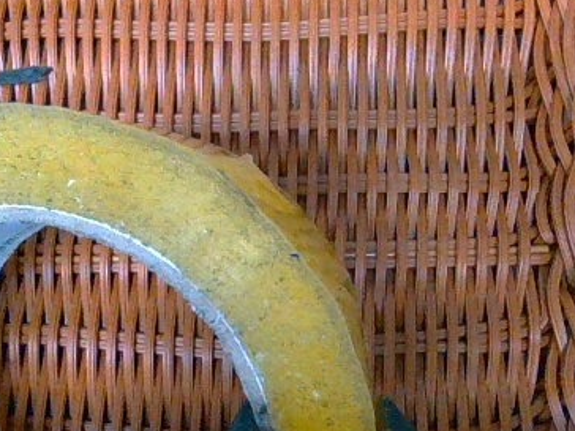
Based on this photo, what's the distance between the surface at (460,296) and the surface at (378,114)? Round it. Answer: About 2in, straight-line.
Based on this photo, what's the distance between the surface at (195,22) and the surface at (462,51)? Round it. Answer: About 3in, straight-line.
Based on this photo, what's the distance between the surface at (229,139) and the surface at (35,201)? Round it. Answer: About 3in, straight-line.
How far does the camera sit from the surface at (378,114)? Round it. Answer: I'd say 7in.
Where along the depth axis is the surface at (462,51), counting from the camera? Round it. Answer: About 7in from the camera.
Which one is closer to the lens, the surface at (225,280) or the surface at (195,22), in this image? Answer: That would be the surface at (225,280).
Less than 10in from the camera: is that where the surface at (229,139) is? Answer: yes
Estimate depth: the surface at (460,296). Round it. Answer: The depth is 6in.
